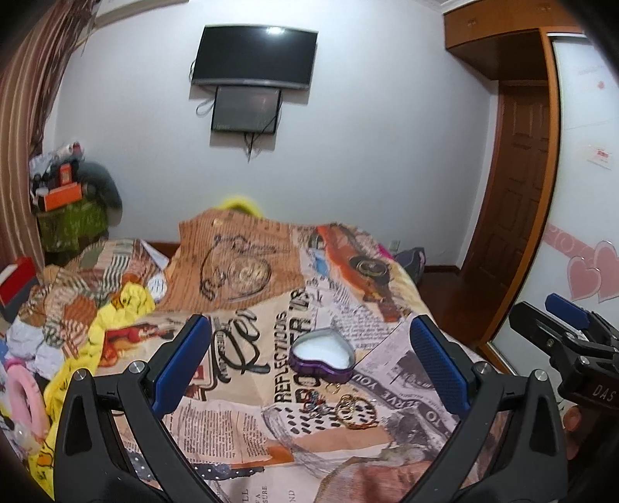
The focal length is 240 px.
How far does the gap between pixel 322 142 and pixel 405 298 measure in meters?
1.113

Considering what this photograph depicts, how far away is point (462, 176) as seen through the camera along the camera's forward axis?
66.92 inches

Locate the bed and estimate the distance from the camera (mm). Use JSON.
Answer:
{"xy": [240, 271], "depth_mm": 671}

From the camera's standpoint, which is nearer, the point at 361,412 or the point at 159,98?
the point at 361,412

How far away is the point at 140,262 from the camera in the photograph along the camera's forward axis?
32.37 inches

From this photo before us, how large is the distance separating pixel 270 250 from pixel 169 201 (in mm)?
1063

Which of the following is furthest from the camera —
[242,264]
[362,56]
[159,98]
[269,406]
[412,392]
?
[362,56]

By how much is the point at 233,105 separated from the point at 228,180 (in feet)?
1.568

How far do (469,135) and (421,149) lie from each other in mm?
599

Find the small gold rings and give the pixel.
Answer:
[350,412]

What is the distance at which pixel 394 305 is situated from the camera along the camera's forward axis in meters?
0.534

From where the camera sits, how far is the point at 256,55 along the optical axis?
103.6 centimetres

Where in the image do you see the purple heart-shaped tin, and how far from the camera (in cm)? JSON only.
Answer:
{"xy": [321, 354], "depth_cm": 34.4}

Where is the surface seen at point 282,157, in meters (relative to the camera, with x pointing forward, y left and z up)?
(1.411, 0.170, 0.573)

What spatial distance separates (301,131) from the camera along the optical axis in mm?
1360

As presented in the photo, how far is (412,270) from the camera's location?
159.1cm

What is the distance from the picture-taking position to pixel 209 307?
569mm

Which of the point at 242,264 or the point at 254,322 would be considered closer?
the point at 254,322

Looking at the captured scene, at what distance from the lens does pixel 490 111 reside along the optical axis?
1.456 m

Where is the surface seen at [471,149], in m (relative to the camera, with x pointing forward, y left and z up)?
(1.604, -1.414, 0.878)
